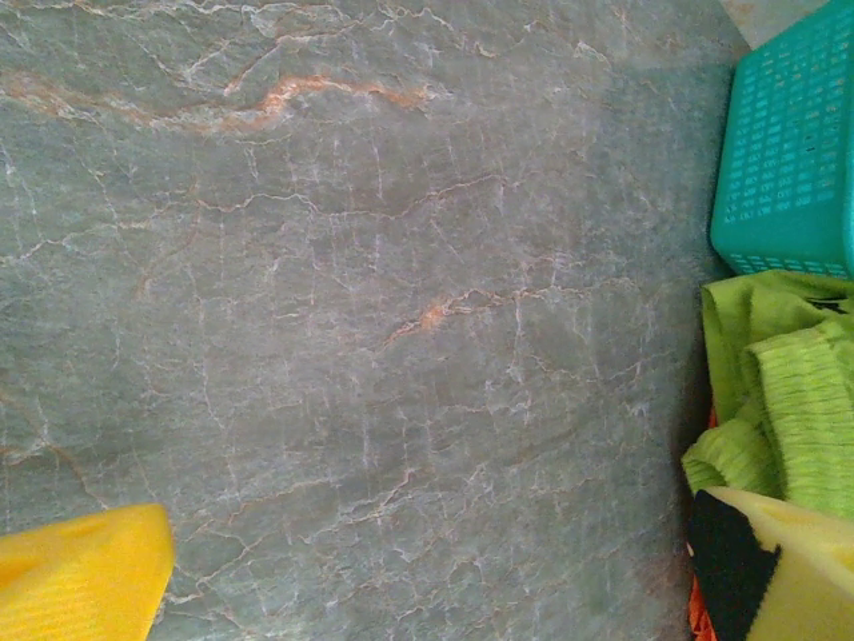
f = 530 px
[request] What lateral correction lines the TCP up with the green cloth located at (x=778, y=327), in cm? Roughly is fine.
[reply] right by 26 centimeters
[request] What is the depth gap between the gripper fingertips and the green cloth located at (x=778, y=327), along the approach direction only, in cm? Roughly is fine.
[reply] 28 centimeters
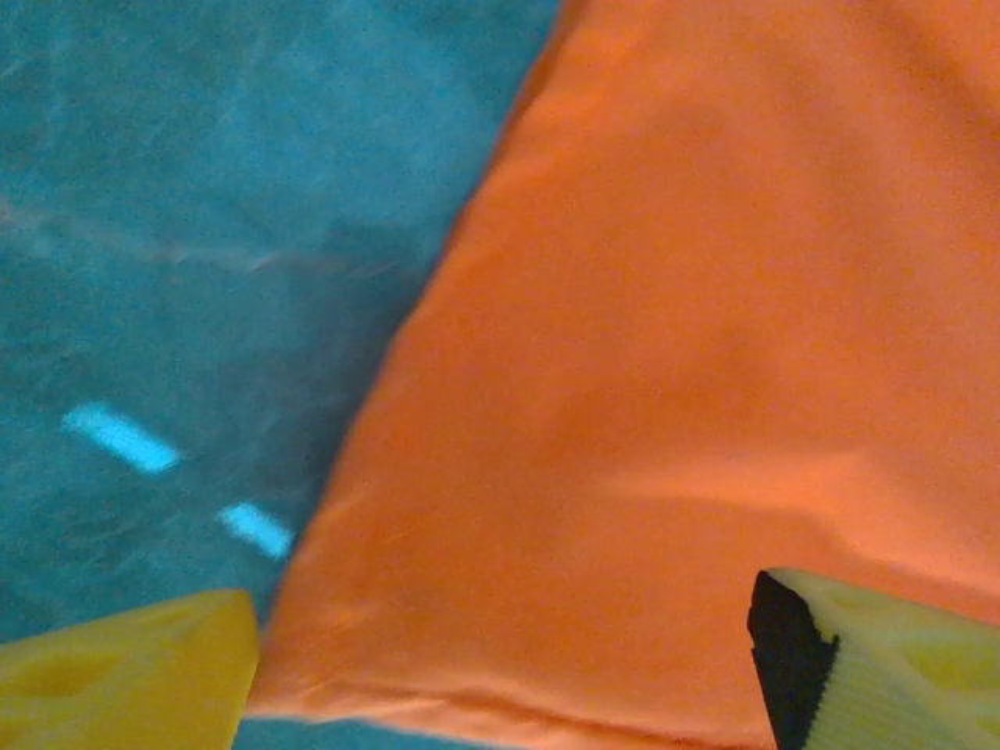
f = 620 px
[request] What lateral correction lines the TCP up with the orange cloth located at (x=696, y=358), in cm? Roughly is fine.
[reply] right by 5 centimeters
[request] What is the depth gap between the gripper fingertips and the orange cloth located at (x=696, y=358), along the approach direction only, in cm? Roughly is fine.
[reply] 9 centimeters
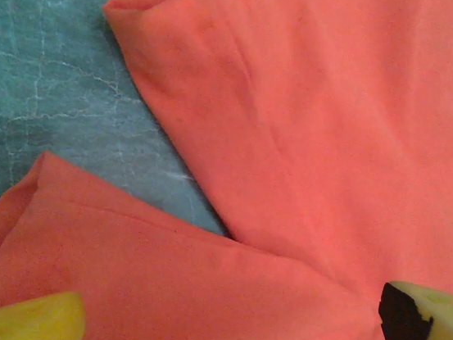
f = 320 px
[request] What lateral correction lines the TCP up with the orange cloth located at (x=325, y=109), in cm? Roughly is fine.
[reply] right by 5 centimeters
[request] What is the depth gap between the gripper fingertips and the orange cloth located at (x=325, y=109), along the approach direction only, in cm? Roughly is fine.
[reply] 12 centimeters
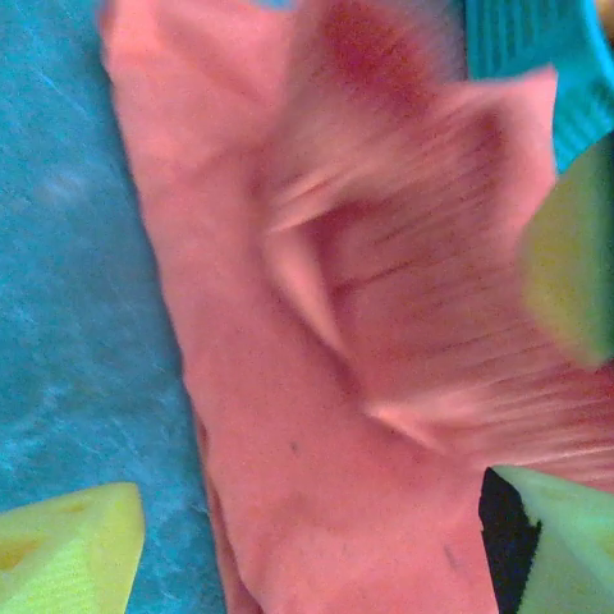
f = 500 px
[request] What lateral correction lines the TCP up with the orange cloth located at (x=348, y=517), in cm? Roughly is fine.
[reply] right by 2 centimeters
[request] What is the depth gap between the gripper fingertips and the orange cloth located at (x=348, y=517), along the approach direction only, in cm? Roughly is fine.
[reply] 9 centimeters
